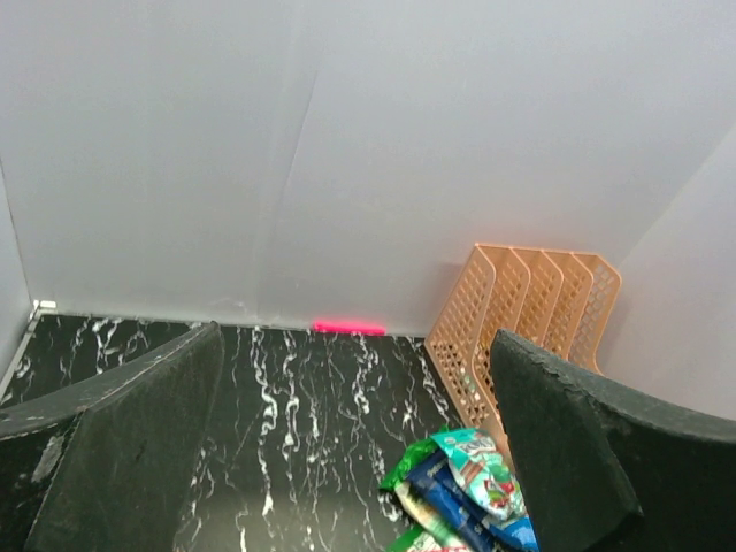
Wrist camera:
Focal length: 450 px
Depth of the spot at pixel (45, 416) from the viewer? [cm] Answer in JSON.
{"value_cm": 7.6}
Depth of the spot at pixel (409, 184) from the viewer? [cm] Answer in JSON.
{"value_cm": 80.5}
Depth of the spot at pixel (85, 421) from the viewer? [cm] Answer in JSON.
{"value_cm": 7.7}
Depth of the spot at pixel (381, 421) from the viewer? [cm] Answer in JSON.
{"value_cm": 81.0}
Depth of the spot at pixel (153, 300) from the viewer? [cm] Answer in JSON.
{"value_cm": 84.5}
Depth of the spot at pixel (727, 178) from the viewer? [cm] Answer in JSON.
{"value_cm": 83.2}
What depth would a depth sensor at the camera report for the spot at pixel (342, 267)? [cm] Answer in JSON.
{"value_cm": 88.8}
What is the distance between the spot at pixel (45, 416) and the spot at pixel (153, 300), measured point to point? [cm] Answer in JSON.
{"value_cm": 83.9}
